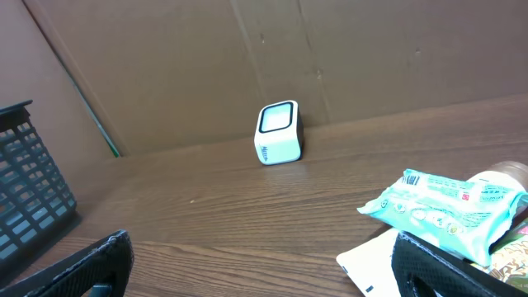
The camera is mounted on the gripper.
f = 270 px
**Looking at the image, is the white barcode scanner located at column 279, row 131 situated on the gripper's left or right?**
right

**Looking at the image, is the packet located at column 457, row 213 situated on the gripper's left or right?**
right

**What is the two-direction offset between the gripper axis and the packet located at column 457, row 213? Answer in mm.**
169mm to the right and 76mm down

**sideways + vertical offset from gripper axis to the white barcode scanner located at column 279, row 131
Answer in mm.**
32mm to the right and 122mm down

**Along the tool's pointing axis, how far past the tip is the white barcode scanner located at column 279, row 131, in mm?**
approximately 427mm

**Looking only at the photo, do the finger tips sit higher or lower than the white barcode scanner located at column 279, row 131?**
lower

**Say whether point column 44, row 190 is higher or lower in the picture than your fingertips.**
higher

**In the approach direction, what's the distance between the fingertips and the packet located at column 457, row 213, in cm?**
approximately 11cm

